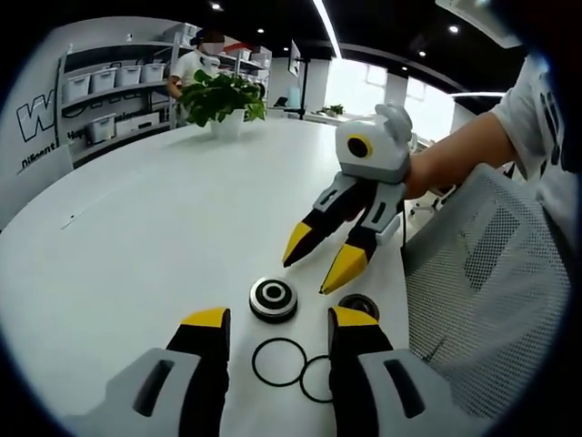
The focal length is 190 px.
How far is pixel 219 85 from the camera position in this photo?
1.879ft

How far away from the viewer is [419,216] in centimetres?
201.0

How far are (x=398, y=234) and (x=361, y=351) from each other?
0.278 m

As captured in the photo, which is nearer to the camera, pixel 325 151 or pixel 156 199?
pixel 156 199

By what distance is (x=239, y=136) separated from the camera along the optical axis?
30.90 inches

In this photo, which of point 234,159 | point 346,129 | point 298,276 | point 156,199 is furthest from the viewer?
point 234,159

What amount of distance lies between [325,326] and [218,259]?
13.4 centimetres

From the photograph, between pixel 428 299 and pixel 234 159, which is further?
pixel 234 159

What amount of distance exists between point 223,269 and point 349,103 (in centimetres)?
552.7

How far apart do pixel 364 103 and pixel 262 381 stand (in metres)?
5.636

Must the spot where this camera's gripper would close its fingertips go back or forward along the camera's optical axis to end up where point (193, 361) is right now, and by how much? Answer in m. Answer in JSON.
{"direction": "back", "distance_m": 0.064}

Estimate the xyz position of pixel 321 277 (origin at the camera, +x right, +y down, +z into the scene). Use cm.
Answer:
(3.8, 6.2, 20.3)

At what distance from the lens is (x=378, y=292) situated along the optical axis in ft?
0.618

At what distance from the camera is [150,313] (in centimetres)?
13.5

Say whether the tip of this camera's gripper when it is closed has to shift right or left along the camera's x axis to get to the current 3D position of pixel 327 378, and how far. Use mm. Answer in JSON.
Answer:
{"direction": "right", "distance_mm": 29}

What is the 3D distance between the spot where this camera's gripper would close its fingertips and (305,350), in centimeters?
5.4

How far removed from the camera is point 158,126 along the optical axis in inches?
68.94

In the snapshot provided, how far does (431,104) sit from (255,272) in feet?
19.991

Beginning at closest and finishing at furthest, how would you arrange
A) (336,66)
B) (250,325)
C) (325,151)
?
1. (250,325)
2. (325,151)
3. (336,66)

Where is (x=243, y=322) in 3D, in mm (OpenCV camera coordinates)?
(-38, 89, 150)

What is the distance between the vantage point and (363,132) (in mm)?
160

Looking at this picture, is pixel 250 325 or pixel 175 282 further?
pixel 175 282

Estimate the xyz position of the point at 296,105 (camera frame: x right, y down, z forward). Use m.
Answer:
(0.100, -1.248, 1.813)

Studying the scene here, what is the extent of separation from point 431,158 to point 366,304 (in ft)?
0.677

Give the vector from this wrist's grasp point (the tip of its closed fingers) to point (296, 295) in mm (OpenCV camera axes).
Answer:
(5, 6, 44)

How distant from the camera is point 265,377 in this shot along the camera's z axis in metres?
0.111

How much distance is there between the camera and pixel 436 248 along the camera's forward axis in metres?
0.209
